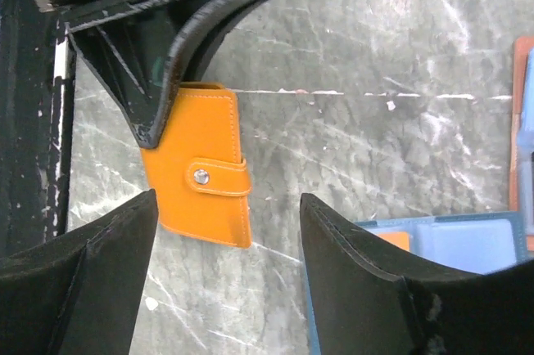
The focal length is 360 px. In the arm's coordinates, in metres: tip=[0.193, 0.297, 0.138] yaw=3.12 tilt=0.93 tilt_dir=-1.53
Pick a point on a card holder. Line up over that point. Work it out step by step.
Card holder: at (196, 168)
Going straight down, the gripper lands at: (237, 195)
Gap right in the picture ≈ -0.024 m
Gap up in the picture ≈ 0.014 m
Picture right, in the arm's axes = (cos(yaw), sin(yaw)) = (cos(3.12), sin(3.12)) = (-1.000, 0.022)
Picture up, in the arm's axes = (-sin(yaw), cos(yaw)) = (-0.022, -1.000)
Move = gap right × picture right + gap up × picture up = -0.024 × (-1.000, 0.022) + 0.014 × (-0.022, -1.000) = (0.024, -0.015) m
Target = tip + move = (0.193, 0.297) + (0.024, -0.015) = (0.217, 0.282) m
Length of the move = √(0.024² + (-0.015)²) = 0.028 m
Lined up to begin with (within 0.02 m)? 0.028 ≥ 0.02, so no
